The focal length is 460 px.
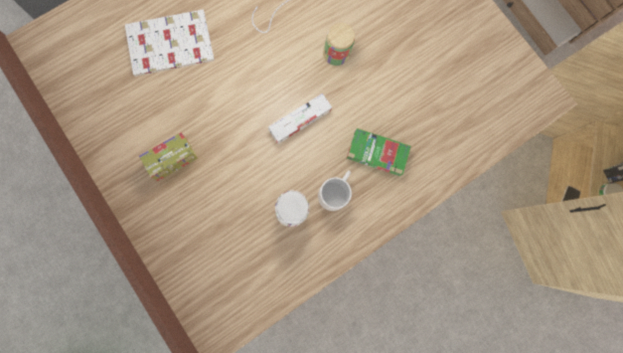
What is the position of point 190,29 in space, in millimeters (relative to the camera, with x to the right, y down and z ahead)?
(-359, -436, 1332)

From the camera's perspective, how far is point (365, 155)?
129.1cm

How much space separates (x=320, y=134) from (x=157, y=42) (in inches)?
21.68

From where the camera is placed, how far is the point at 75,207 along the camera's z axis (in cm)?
207.3

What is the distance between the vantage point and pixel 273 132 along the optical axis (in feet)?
4.196

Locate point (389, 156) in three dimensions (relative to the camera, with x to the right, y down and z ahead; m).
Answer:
(0.216, -0.056, 1.295)

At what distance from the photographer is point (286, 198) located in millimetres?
1159

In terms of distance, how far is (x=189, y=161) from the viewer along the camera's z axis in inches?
50.05

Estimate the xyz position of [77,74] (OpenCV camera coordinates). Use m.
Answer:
(-0.681, -0.298, 1.304)

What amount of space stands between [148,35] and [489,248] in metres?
1.728

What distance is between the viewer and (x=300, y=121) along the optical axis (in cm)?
128.9

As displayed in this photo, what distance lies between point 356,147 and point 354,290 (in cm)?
101.0

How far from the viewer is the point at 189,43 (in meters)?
1.325

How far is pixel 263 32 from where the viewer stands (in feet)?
4.461

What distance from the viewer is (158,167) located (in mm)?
1202
